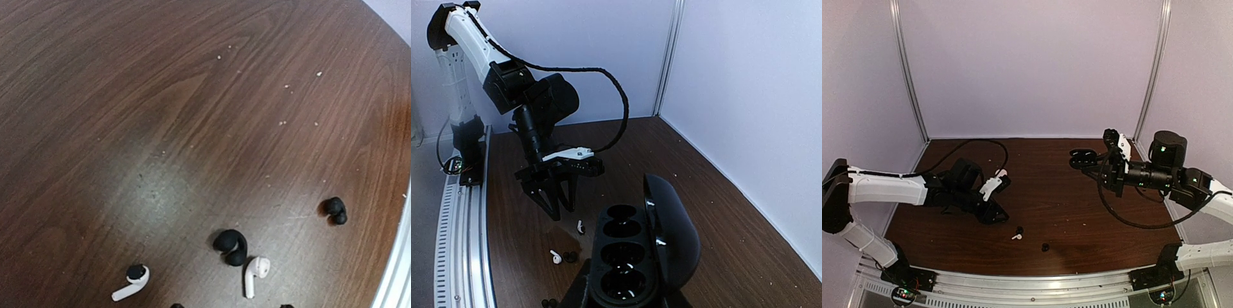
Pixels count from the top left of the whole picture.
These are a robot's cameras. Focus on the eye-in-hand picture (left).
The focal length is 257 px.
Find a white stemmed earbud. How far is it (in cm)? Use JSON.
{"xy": [255, 273], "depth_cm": 18.0}
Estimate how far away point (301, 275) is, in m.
0.20
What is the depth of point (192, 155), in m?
0.20
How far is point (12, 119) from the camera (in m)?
0.15
